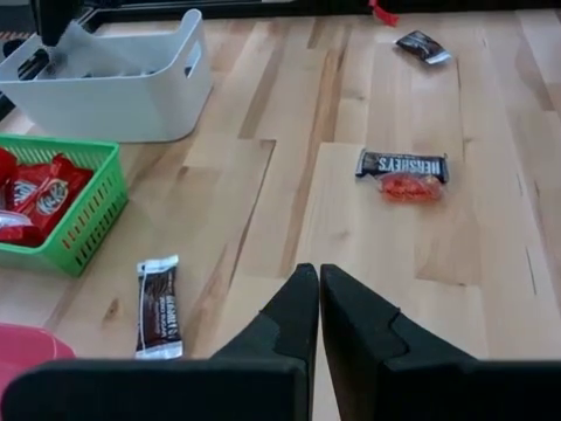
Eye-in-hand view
What's the spatial distance between point (37, 254) and point (13, 18)?
A: 393.1 cm B: 274.3 cm
A
camera distance: point (13, 18) less than point (462, 78)?
A: No B: Yes
A
Need depth of point (462, 159) from the camera.
A: 3.4 cm B: 33.5 cm C: 15.7 cm D: 7.3 cm
B
point (496, 55) further than 60 cm from cam
A: No B: Yes
A
So how far away from us is point (461, 105) in this picture?
A: 84.1 cm B: 17.4 cm C: 38.3 cm
C
Where along the depth axis is point (37, 254), counting from the camera?
A: 48.2 cm B: 25.4 cm C: 13.4 cm D: 7.1 cm
B
